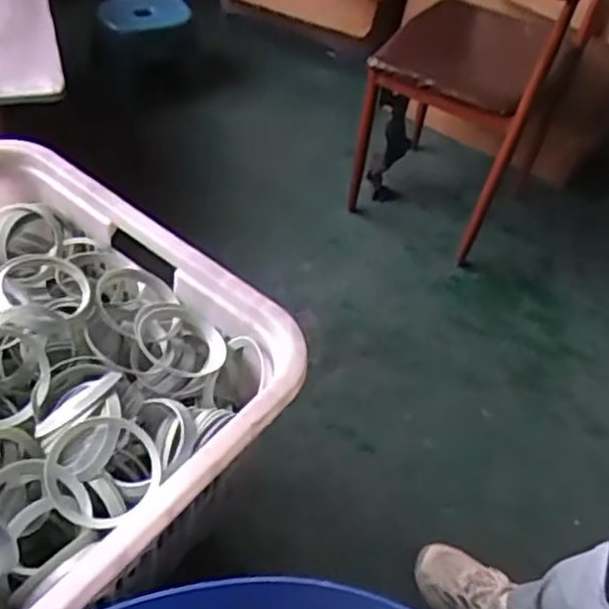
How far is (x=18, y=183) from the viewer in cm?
95.2

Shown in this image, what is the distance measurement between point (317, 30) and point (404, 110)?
567 mm

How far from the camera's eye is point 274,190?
1.78 meters

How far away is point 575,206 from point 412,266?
441 mm

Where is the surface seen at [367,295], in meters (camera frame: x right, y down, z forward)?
(0.133, -0.018, 1.536)

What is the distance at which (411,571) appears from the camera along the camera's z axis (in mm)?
1155

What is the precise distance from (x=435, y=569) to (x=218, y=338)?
21.21 inches

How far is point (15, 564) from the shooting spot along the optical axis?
641 mm

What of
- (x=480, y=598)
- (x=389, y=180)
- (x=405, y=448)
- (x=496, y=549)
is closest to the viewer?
(x=480, y=598)

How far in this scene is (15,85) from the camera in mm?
1214

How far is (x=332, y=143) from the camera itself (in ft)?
5.91

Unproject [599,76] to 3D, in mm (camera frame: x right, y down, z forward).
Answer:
(643, -495, 1615)

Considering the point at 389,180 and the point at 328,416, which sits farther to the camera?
the point at 389,180

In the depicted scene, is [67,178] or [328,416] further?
[328,416]

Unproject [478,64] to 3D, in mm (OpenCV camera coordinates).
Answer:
(340, -471, 1439)

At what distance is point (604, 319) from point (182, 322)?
1.08 metres

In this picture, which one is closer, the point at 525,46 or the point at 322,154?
the point at 525,46

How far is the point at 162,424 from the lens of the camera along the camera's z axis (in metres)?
0.78

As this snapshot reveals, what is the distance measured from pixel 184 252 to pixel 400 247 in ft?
2.66

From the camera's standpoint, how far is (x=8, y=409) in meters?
0.80

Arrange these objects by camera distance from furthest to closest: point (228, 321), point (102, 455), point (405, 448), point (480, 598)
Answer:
point (405, 448)
point (480, 598)
point (228, 321)
point (102, 455)

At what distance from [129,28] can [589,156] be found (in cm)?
112.3

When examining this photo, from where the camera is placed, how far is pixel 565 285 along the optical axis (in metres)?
1.65
